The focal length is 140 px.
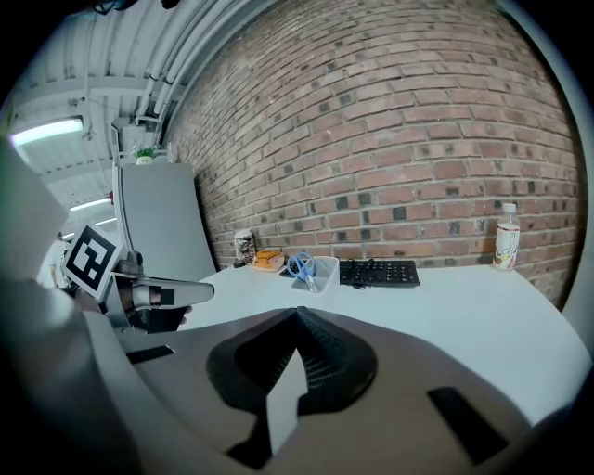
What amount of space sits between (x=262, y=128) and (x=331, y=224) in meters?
0.53

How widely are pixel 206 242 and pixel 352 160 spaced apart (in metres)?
1.01

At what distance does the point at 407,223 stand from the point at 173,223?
1.17 m

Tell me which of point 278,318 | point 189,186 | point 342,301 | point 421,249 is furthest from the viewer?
point 189,186

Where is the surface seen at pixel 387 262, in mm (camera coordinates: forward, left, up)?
(386, -275, -71)

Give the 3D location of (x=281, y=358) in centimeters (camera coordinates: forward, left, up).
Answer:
(8.3, 1.2, -8.7)

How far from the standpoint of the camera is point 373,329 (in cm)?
6.8

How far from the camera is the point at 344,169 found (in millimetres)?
416

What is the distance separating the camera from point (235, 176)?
26.87 inches

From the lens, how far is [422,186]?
0.31 meters

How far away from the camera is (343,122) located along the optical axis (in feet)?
1.21

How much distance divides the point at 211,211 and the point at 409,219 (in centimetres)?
111.5

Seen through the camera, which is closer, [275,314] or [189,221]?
[275,314]

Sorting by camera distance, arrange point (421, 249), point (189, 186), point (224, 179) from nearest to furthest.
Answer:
point (421, 249), point (224, 179), point (189, 186)

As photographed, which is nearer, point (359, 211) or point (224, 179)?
point (359, 211)

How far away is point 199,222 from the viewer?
86.4cm

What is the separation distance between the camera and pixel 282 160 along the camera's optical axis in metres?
0.52

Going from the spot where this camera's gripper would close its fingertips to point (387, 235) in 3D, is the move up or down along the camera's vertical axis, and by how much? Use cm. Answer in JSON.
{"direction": "up", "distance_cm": 6.5}

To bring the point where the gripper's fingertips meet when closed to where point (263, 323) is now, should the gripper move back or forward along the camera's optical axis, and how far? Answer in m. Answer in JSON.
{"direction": "back", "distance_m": 0.029}

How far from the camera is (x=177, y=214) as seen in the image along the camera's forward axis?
2.410 ft

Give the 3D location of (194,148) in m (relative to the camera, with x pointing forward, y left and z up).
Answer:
(0.860, 0.830, 0.723)

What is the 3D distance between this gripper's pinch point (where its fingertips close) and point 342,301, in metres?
0.26

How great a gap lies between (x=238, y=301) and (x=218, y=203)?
2.265 ft

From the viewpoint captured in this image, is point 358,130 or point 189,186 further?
point 189,186

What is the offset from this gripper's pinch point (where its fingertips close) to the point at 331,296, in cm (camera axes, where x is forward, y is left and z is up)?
(20.3, -8.6, -8.2)

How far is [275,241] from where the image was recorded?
0.65 meters

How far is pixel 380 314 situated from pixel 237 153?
0.87 meters
